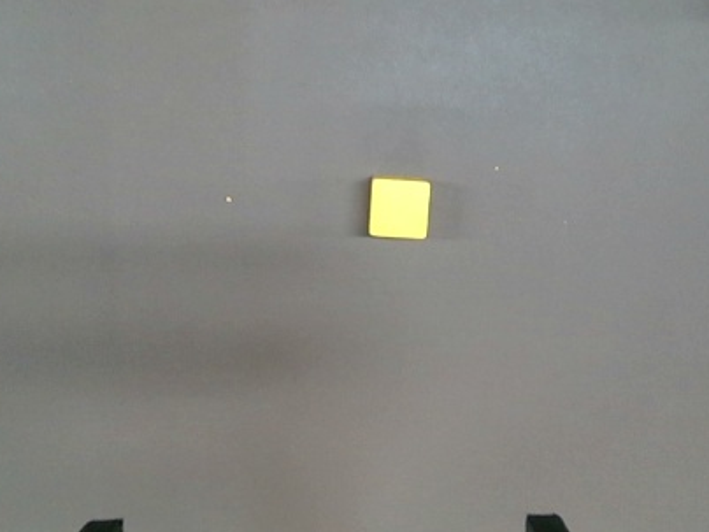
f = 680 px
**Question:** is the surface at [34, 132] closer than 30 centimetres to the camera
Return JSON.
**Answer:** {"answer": false}

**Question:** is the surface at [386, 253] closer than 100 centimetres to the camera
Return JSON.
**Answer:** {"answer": true}

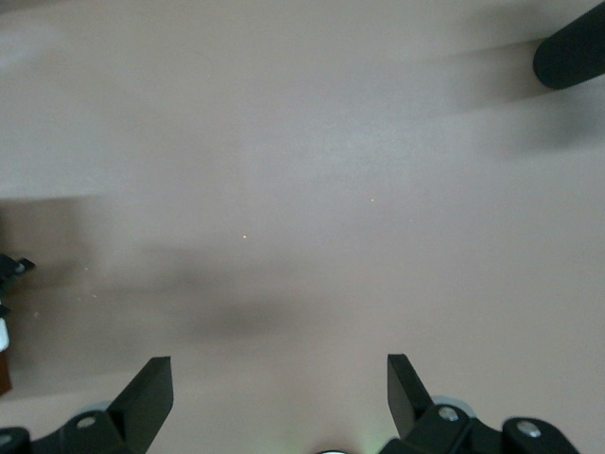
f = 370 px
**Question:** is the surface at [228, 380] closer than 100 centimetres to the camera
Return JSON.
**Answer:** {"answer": true}

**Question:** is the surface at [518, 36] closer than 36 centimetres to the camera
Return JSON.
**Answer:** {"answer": false}

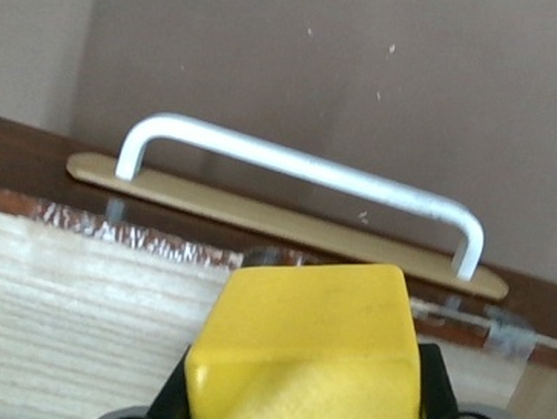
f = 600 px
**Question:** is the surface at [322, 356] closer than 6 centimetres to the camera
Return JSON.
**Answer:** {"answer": false}

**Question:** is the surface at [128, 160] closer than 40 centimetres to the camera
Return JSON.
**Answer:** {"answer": true}

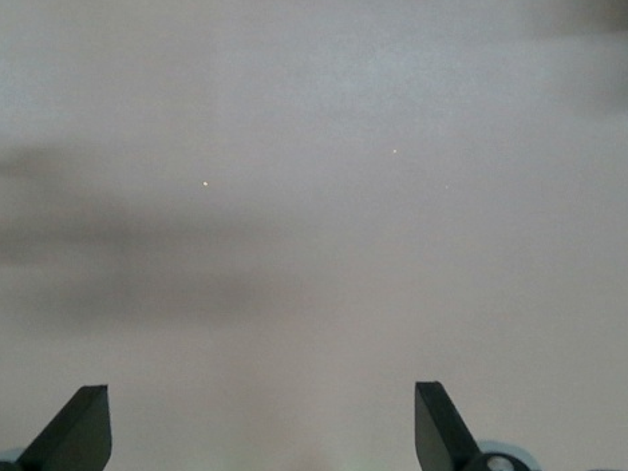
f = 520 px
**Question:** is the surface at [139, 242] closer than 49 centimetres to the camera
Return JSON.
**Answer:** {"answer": false}

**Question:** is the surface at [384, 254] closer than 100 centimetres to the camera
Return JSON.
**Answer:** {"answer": true}

